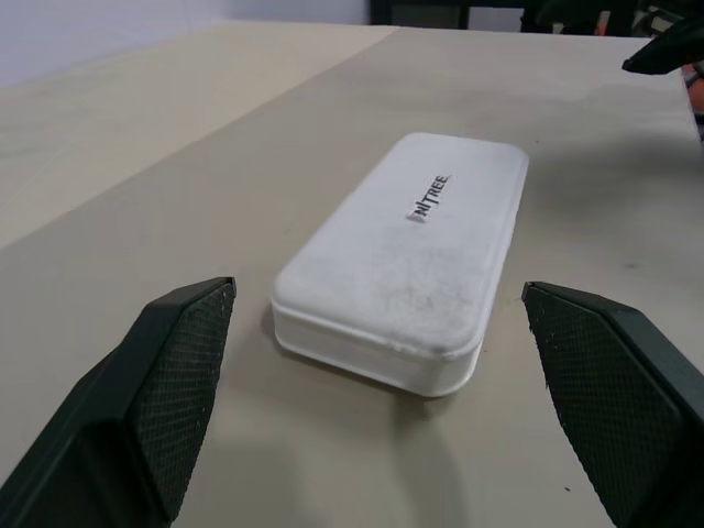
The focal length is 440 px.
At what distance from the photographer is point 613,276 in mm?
209

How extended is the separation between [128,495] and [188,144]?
346mm

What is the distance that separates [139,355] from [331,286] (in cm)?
10.4

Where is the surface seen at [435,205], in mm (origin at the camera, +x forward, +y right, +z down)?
(214, 42, -29)

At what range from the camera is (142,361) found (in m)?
0.064

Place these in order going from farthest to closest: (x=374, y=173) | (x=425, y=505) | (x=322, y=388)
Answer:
(x=374, y=173) → (x=322, y=388) → (x=425, y=505)

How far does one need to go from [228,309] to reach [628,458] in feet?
0.267

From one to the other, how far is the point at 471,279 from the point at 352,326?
1.93 inches

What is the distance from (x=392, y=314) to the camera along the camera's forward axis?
154 millimetres

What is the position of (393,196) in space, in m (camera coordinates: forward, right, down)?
(0.221, 0.022, -0.035)

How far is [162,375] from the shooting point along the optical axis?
0.065 metres

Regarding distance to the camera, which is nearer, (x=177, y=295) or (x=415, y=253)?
(x=177, y=295)

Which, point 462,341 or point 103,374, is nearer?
point 103,374

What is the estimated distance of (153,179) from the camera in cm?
31.4

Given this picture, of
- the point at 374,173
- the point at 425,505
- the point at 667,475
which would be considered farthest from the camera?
the point at 374,173

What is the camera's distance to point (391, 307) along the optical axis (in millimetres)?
156

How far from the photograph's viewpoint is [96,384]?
2.37 inches

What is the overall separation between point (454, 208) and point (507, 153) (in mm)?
76

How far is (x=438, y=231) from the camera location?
194 mm

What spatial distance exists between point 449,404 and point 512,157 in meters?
0.163

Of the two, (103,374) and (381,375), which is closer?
(103,374)

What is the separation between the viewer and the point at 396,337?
14.7 centimetres

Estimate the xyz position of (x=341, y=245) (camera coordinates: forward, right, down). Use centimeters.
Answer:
(18.4, -0.4, -0.8)
